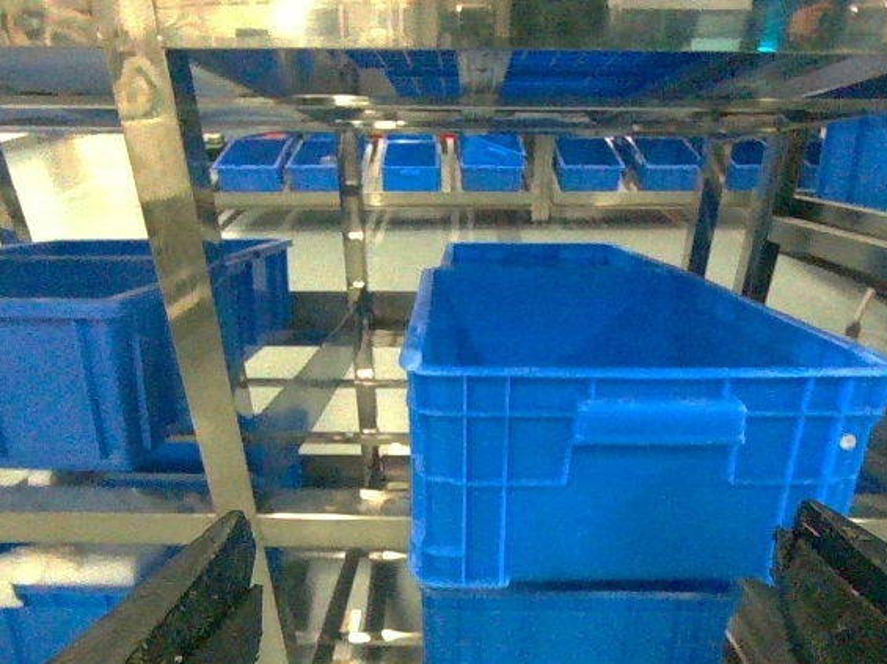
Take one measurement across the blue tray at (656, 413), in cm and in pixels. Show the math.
Actual span ≈ 30.9 cm
Endpoints: (412, 422), (884, 405)
Span in the image = √((884 − 412)² + (422 − 405)²) = 472 px
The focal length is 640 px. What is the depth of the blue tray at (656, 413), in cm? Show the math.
Distance = focal length × actual span / span in the image = 640 × 30.9 / 472 = 41.9 cm
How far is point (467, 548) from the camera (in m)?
0.44
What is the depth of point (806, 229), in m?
1.00
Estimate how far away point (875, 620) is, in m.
0.08
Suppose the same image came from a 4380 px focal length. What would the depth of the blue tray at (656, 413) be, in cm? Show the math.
Distance = focal length × actual span / span in the image = 4380 × 30.9 / 472 = 286.7 cm
